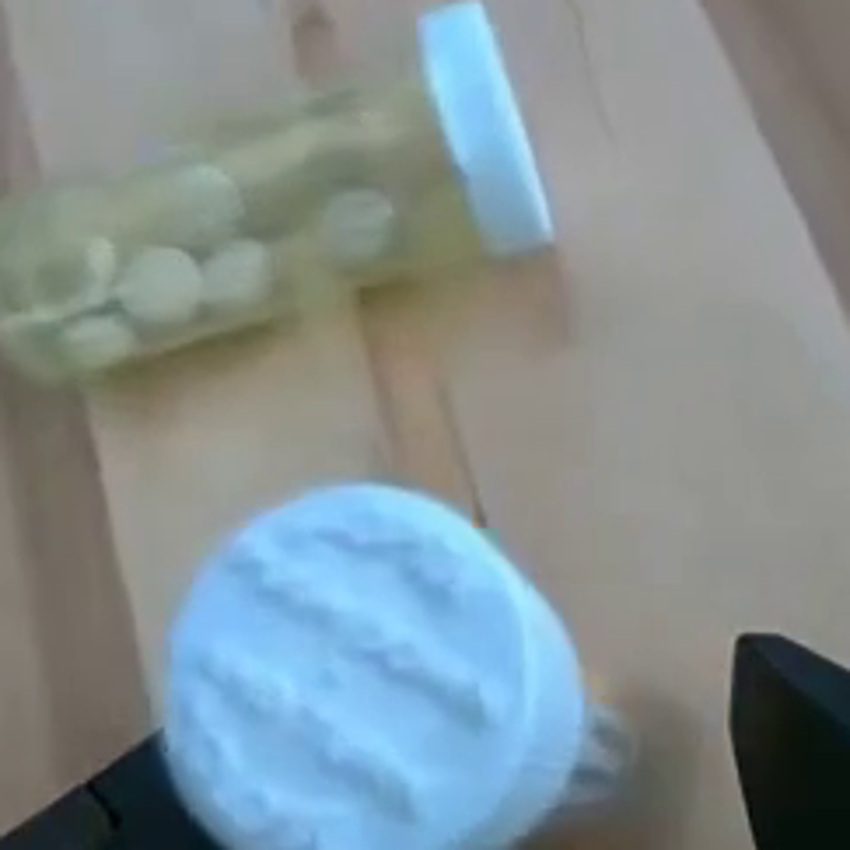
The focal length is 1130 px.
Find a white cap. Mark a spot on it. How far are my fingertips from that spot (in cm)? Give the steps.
Where the fingertips would meet: at (547, 681), depth ≈ 10.9 cm
White cap: at (466, 78), depth ≈ 11.9 cm
Forward = object depth − fingertip depth = 11.9 − 10.9 = 1.0 cm
Right of the fingertips ≈ -0.7 cm
Down from the fingertips ≈ -6.2 cm
Distance = √(forward² + right² + down²) = √(1.0² + (-0.7)² + (-6.2)²) = 6.3 cm
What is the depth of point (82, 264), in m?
0.14
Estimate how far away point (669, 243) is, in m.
0.13
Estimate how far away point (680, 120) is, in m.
0.13
